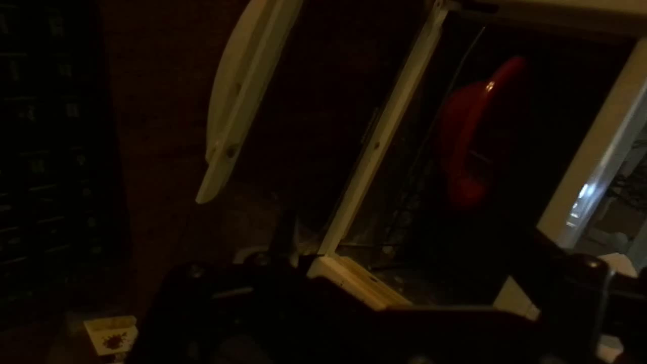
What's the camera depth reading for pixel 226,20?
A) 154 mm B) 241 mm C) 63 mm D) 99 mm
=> B
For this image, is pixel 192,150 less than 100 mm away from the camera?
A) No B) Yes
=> A
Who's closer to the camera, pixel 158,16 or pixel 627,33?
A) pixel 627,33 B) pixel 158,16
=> B
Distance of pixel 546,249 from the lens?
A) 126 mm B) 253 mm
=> A
